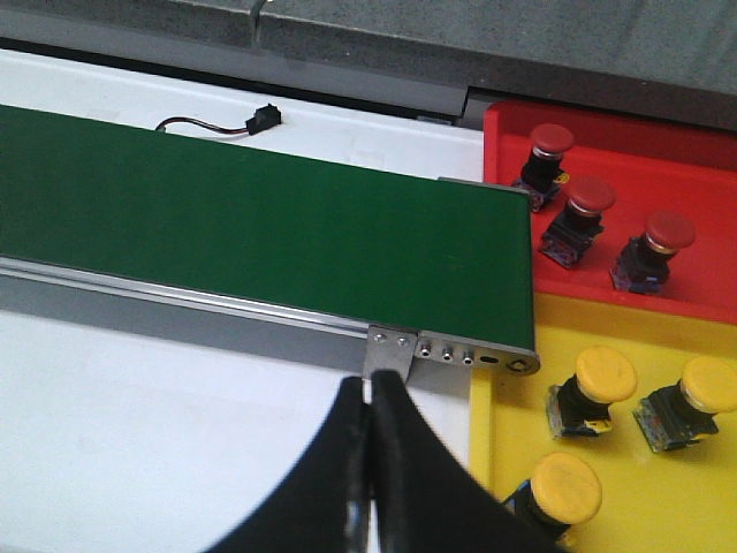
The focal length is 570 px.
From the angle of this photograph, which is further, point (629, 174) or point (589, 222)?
point (629, 174)

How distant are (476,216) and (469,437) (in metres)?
0.166

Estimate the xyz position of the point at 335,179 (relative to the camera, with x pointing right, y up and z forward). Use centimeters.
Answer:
(-2.4, 6.8, 45.5)

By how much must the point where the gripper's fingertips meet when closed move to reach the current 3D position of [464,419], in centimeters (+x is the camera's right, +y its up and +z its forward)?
(6.9, -8.1, 29.5)

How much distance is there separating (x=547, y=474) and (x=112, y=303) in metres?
0.340

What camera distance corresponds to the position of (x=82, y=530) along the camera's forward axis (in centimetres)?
34.6

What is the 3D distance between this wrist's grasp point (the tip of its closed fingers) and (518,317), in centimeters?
28.6

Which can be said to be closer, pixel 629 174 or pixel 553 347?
pixel 553 347

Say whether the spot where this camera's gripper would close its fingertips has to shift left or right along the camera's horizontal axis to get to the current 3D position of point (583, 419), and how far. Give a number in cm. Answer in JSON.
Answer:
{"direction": "right", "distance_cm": 14.1}

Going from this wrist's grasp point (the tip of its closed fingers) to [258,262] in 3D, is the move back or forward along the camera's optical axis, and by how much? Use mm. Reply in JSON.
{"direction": "forward", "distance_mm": 281}

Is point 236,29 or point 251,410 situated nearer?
point 251,410

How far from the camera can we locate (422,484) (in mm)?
73

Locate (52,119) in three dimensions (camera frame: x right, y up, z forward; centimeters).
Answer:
(-25.9, 11.9, 47.4)

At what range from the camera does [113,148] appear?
45.8 centimetres

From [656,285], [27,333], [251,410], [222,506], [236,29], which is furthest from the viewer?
[236,29]

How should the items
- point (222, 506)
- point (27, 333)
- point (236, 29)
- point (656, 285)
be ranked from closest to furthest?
1. point (222, 506)
2. point (27, 333)
3. point (656, 285)
4. point (236, 29)

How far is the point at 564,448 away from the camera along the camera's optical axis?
0.400 m

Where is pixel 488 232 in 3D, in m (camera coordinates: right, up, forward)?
(0.094, 0.024, 0.432)

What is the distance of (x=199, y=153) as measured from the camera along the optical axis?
461mm

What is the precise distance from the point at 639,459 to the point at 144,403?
0.348 metres

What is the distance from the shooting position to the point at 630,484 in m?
0.387

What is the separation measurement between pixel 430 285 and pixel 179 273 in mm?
173

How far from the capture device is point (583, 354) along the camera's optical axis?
14.23 inches

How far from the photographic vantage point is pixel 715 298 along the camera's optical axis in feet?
1.619

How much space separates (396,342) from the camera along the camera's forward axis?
1.246 feet

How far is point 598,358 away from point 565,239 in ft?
0.499

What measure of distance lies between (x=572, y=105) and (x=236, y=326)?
1.342 feet
